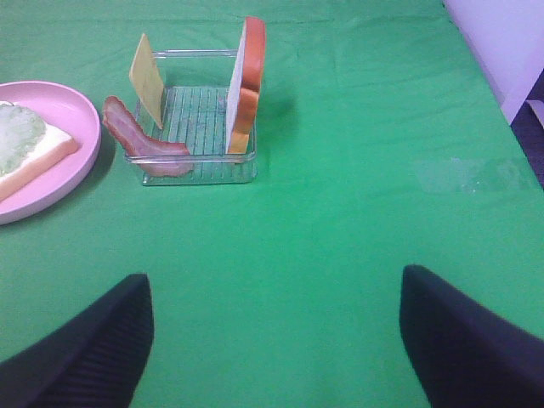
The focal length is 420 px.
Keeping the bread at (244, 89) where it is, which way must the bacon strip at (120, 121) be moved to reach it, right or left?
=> right
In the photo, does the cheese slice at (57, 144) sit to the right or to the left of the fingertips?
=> left
